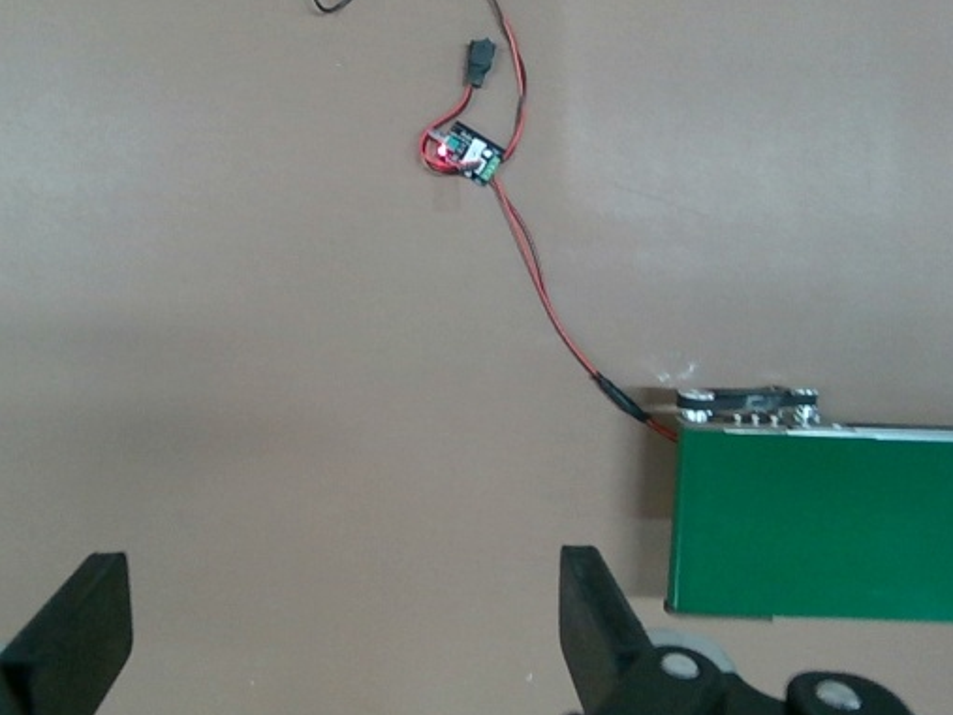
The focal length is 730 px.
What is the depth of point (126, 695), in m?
0.658
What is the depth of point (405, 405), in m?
0.636
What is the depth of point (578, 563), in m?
0.141
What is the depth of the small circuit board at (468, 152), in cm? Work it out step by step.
Physical span ≈ 5.0 cm
Edge pixels: (446, 138), (496, 170)
Apparent span = sqrt((496 - 446)^2 + (170 - 138)^2) = 59 px
Depth = focal length * physical span / apparent span = 730 * 5.0 / 59 = 61.9 cm
